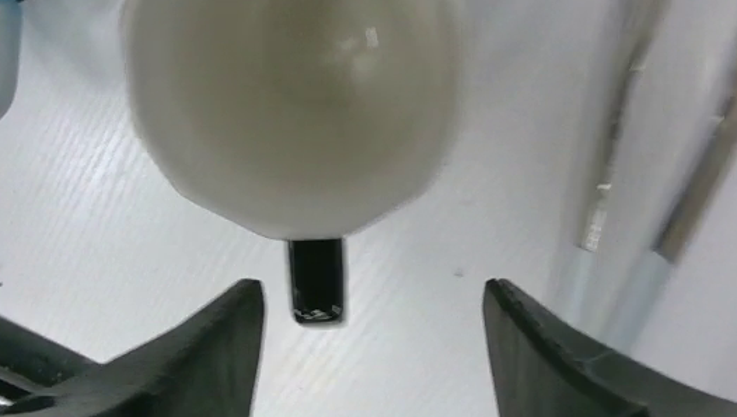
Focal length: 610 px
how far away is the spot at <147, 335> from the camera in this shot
Roughly 29.3 centimetres.
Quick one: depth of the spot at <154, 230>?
The spot at <154, 230> sits about 27.9 centimetres away.
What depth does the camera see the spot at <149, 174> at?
I'd estimate 27.2 centimetres.
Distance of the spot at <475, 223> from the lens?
That's 28.1 centimetres.
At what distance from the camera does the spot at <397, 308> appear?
About 29.2 centimetres from the camera.
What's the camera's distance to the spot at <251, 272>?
28.5 centimetres or so.
